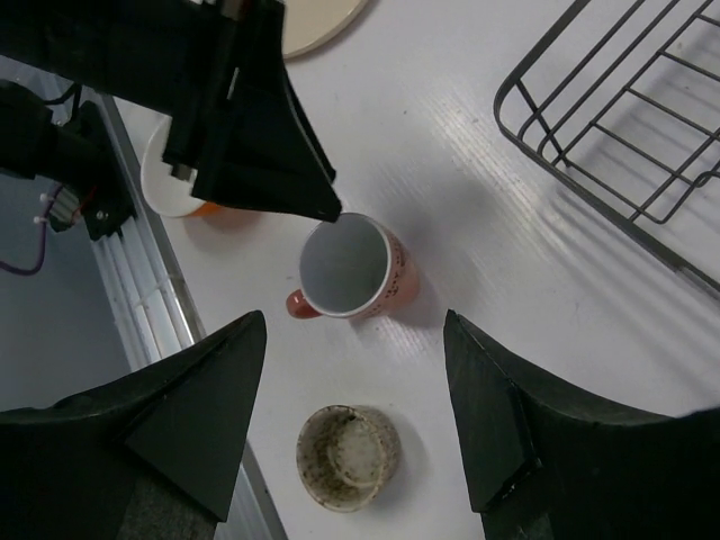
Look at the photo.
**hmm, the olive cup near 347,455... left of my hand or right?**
Left, that's it.

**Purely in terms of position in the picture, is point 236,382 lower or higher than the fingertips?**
In the picture, point 236,382 appears lower than the fingertips.

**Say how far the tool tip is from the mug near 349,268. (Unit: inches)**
Looks like 7 in.

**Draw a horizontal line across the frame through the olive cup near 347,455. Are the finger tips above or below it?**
The finger tips appear above the olive cup near 347,455 in the frame.

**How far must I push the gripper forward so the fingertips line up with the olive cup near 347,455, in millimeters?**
Estimated 28 mm.

